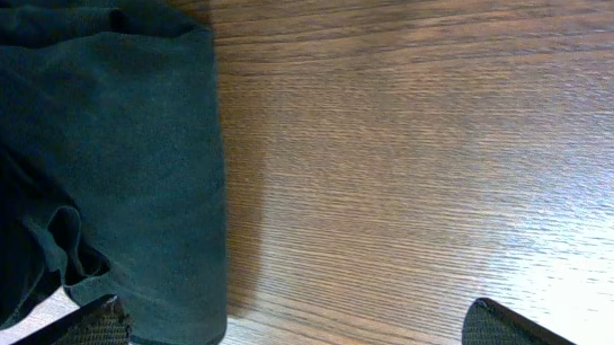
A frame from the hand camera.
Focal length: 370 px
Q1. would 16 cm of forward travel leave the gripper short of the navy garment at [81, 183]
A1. Nope.

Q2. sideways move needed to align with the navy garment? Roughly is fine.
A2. Left: 11 cm.

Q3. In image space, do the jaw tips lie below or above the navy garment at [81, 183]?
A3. Below.

